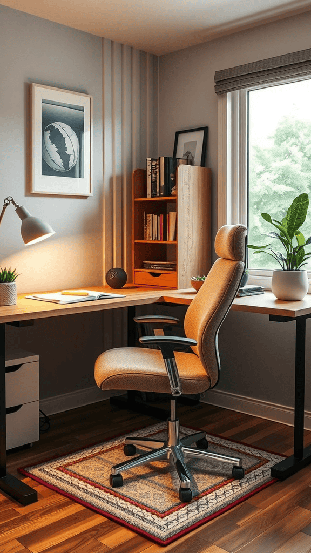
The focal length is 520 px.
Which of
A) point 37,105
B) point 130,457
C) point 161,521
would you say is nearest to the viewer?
point 161,521

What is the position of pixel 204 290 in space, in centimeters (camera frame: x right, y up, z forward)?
(23, -7, 249)

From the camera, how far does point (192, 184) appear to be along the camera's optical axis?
10.8ft

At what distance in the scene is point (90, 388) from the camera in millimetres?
3498

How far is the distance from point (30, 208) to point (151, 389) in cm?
143

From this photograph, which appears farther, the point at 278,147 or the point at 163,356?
the point at 278,147

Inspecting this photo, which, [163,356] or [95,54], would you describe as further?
[95,54]

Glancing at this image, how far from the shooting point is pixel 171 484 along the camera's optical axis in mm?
2314

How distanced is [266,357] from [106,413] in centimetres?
106

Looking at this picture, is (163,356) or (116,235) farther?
(116,235)

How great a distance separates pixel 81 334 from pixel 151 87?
71.0 inches

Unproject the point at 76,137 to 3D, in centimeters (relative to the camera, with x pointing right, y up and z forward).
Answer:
(-49, 86, 325)

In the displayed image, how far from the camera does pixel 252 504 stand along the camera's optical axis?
218 cm

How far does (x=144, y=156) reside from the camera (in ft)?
12.2

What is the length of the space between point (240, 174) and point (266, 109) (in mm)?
416

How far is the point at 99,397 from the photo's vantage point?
3545mm

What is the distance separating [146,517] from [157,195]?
6.51 ft

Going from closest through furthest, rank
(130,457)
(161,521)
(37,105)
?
(161,521)
(130,457)
(37,105)

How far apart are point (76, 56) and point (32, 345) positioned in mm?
1805

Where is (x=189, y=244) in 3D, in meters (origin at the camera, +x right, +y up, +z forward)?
(0.21, 0.20, 3.32)

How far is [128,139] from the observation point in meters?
3.60

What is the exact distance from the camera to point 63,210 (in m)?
3.26

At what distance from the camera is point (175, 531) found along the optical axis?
77.4 inches
